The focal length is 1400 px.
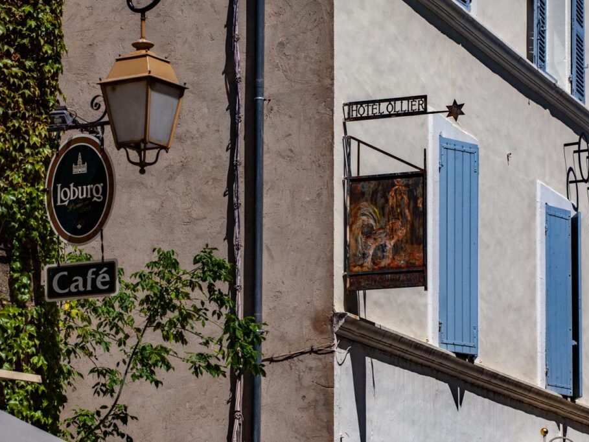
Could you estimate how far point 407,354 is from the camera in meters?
11.9

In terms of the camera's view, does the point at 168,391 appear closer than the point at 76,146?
No

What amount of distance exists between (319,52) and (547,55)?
5.25 meters

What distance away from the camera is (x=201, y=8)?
466 inches

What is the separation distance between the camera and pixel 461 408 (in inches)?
504

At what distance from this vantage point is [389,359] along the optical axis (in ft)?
38.2

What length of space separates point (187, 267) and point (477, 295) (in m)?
3.04

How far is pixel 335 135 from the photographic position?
11.2 metres

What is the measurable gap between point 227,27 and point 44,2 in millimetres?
2114

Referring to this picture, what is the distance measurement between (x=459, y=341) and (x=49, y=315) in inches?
173

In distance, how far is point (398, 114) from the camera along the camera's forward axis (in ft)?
36.4

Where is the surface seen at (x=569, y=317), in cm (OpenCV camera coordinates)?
(298, 105, 1519)

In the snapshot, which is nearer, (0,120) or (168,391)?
(0,120)

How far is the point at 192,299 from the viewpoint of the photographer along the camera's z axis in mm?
10008

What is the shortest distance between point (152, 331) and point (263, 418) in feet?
4.15

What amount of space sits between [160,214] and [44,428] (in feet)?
8.75

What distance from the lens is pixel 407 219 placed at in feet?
36.2

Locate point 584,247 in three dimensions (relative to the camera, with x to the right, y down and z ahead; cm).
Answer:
(331, 30, 1600)

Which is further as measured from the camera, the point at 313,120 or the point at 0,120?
the point at 313,120

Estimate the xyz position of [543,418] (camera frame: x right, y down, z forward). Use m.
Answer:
(2.61, 2.07, 14.65)

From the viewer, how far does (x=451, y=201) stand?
12.8 metres
